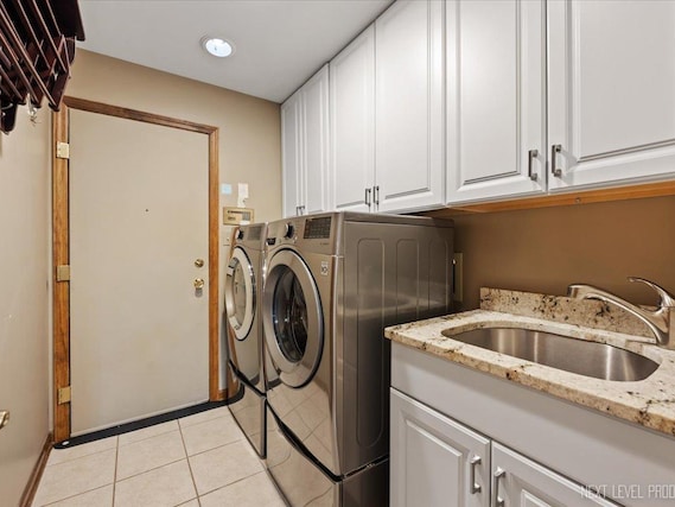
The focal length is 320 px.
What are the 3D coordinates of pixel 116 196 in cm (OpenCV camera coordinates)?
(-147, -38, 217)

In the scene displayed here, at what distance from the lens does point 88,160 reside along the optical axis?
6.84ft

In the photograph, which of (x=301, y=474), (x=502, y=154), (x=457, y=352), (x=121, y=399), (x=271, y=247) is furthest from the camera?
(x=121, y=399)

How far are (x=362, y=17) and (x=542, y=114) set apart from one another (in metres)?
1.15

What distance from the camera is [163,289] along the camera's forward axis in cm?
232

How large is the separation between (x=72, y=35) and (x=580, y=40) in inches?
69.5

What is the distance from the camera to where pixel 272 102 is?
2.73 m

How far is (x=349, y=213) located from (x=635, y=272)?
1055 millimetres

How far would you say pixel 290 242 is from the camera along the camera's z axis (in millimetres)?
1495

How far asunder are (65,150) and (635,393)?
9.25 ft

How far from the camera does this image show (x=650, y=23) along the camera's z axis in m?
0.83

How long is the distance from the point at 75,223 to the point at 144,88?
1.02 meters

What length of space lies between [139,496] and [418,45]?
2.51 m

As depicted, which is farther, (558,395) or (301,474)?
(301,474)

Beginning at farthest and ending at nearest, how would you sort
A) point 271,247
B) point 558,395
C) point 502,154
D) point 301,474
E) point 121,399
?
point 121,399 → point 271,247 → point 301,474 → point 502,154 → point 558,395

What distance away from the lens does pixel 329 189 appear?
208 centimetres

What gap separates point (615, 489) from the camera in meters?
0.66

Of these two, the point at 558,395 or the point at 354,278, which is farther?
the point at 354,278

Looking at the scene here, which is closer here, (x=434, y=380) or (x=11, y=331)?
(x=434, y=380)

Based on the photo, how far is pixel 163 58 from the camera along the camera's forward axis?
213 centimetres

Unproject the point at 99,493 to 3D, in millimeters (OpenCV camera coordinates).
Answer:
(-1179, 1186, 1608)

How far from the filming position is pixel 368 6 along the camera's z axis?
63.7 inches

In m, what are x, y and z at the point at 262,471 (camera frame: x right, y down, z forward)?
(-0.41, 1.19, 1.76)
